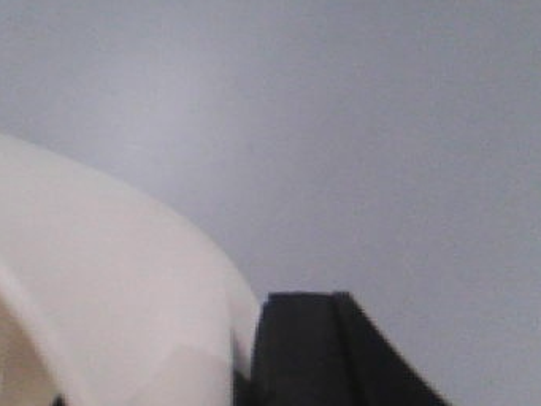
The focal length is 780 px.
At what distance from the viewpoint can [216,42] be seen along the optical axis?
4.612 ft

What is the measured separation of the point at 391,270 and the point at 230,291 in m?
1.055

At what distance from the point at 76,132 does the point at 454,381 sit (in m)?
0.710

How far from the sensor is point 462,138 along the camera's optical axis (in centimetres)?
128.6

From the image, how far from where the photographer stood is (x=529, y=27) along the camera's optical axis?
1.389m

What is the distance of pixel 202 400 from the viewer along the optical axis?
4.27 inches

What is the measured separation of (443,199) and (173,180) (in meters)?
0.423

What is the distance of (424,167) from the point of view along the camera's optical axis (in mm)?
1263

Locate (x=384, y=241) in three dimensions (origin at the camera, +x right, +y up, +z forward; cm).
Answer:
(17.2, -5.8, 120.4)

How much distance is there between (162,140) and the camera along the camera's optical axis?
130.6cm

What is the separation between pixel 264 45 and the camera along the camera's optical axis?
1396mm

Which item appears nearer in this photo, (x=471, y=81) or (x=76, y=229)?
(x=76, y=229)

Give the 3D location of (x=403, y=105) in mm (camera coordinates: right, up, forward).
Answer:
(223, 163, 1320)

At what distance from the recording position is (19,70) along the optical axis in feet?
4.572

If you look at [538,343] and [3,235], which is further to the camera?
[538,343]

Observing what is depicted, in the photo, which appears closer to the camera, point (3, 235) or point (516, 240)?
point (3, 235)
